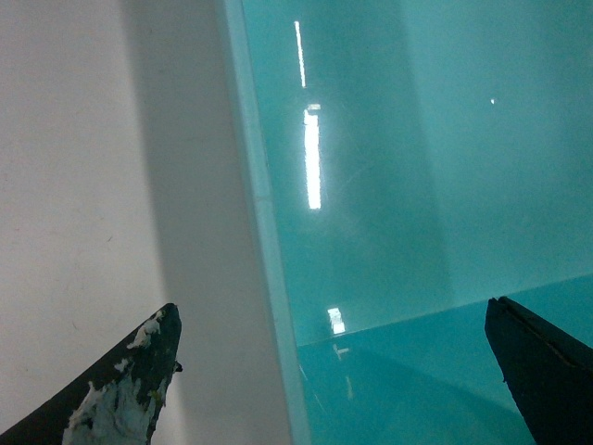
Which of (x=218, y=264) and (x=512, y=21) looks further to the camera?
(x=512, y=21)

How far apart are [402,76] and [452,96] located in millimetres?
30

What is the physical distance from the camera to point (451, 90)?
20.3 cm

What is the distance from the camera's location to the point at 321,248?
0.179m

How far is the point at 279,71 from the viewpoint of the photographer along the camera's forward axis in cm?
18.3

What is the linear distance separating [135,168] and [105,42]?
0.059 meters

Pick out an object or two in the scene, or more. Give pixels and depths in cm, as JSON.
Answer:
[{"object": "white tabletop", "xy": [92, 168], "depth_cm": 16.2}]

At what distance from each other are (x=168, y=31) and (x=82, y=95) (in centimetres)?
4.8

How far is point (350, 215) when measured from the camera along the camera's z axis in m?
0.184

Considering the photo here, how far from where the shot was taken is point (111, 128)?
0.165 meters

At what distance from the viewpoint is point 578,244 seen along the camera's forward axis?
0.693 ft

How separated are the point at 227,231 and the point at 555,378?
131 millimetres

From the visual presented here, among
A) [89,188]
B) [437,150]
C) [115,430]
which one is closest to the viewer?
[115,430]

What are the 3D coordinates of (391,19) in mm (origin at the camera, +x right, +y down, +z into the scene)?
(47, -111, 198)

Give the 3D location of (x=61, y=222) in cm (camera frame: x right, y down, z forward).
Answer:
(-10.0, -0.3, 15.7)

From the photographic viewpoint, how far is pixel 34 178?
0.514ft

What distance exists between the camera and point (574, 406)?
2.92 inches

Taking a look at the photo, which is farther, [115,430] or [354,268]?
[354,268]
